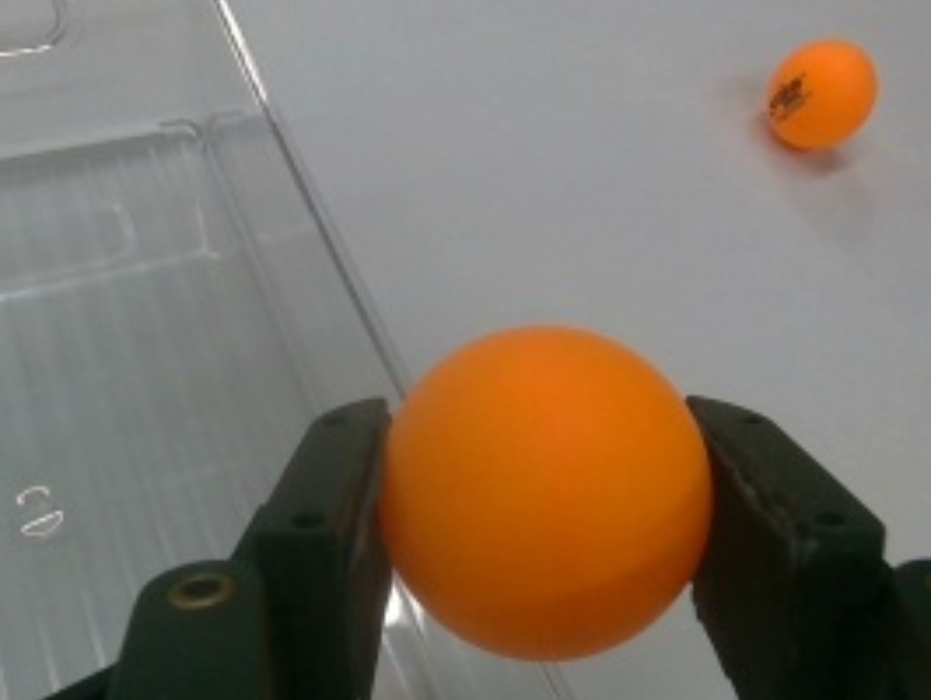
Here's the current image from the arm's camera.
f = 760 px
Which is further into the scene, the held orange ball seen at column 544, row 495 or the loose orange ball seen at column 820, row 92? It's the loose orange ball.
